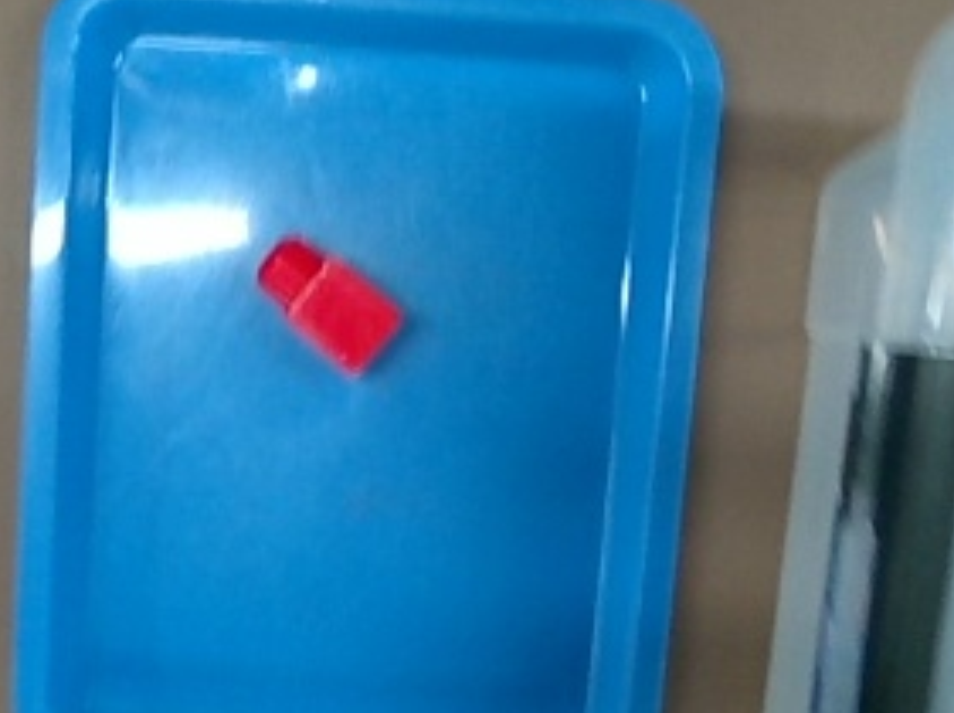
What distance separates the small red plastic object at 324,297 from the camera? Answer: The camera sees the small red plastic object at 324,297 at a depth of 0.521 metres.
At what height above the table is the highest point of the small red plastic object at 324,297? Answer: The top of the small red plastic object at 324,297 is 0.027 metres above the table.
